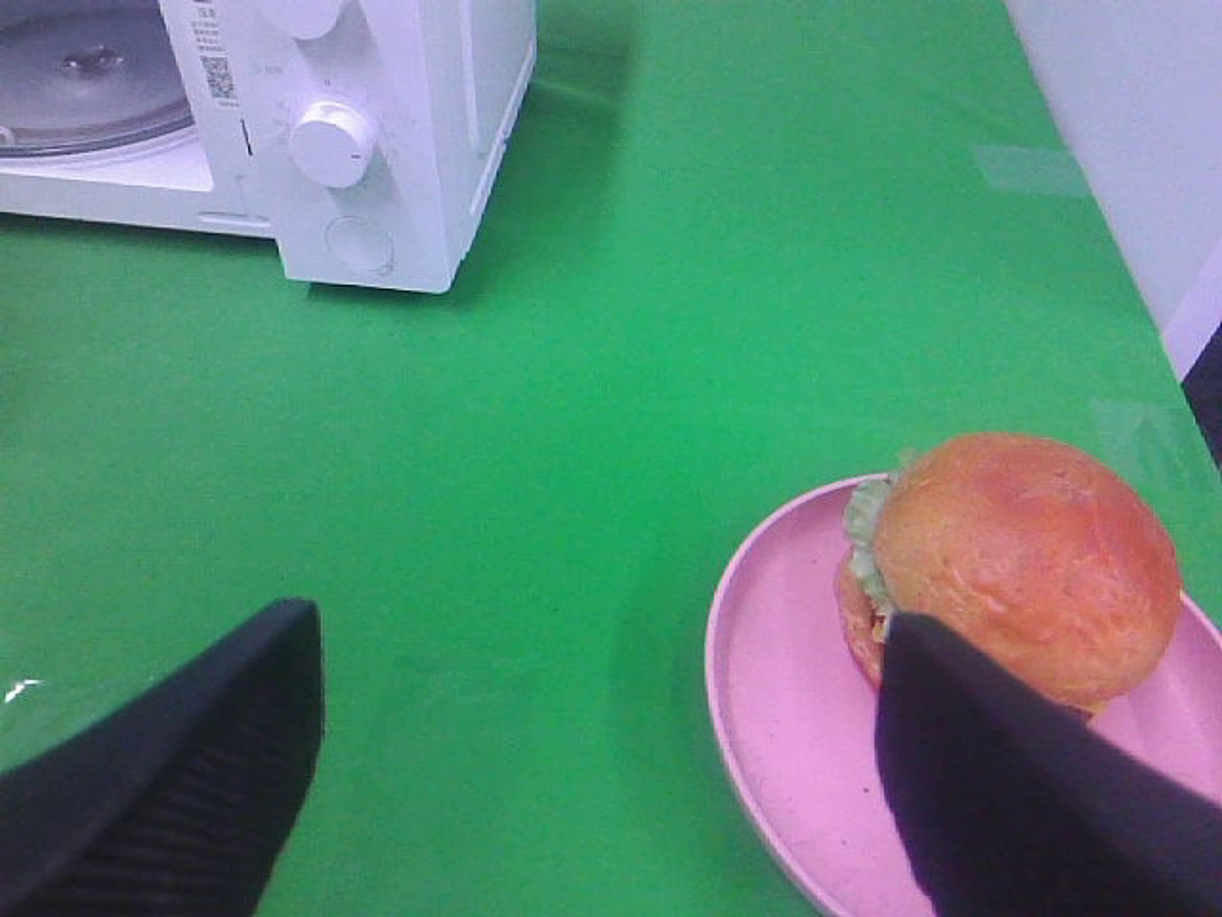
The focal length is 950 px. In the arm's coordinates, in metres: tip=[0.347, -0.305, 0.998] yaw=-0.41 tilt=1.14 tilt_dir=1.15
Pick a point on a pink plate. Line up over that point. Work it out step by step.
Pink plate: at (783, 709)
Where the gripper would land: below the picture
Offset right in the picture ≈ 0.078 m
Offset up in the picture ≈ 0.117 m
Picture right, in the arm's axes = (cos(yaw), sin(yaw)) = (cos(-0.41), sin(-0.41)) = (0.917, -0.399)
Picture up, in the arm's axes = (-sin(yaw), cos(yaw)) = (0.399, 0.917)
Move = offset right × picture right + offset up × picture up = 0.078 × (0.917, -0.399) + 0.117 × (0.399, 0.917) = (0.118, 0.076) m
Target = tip + move = (0.347, -0.305) + (0.118, 0.076) = (0.465, -0.229) m
Distance to move = √(0.118² + 0.076²) = 0.140 m
Lined up before moving (within 0.02 m)? 0.140 ≥ 0.02, so no
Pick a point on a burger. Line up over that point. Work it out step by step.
Burger: at (1012, 562)
Where the gripper would land: below the picture
Offset right in the picture ≈ 0.135 m
Offset up in the picture ≈ 0.119 m
Picture right, in the arm's axes = (cos(yaw), sin(yaw)) = (cos(-0.41), sin(-0.41)) = (0.917, -0.399)
Picture up, in the arm's axes = (-sin(yaw), cos(yaw)) = (0.399, 0.917)
Move = offset right × picture right + offset up × picture up = 0.135 × (0.917, -0.399) + 0.119 × (0.399, 0.917) = (0.171, 0.055) m
Target = tip + move = (0.347, -0.305) + (0.171, 0.055) = (0.518, -0.250) m
Distance to move = √(0.171² + 0.055²) = 0.180 m
Lined up before moving (within 0.02 m)? 0.180 ≥ 0.02, so no
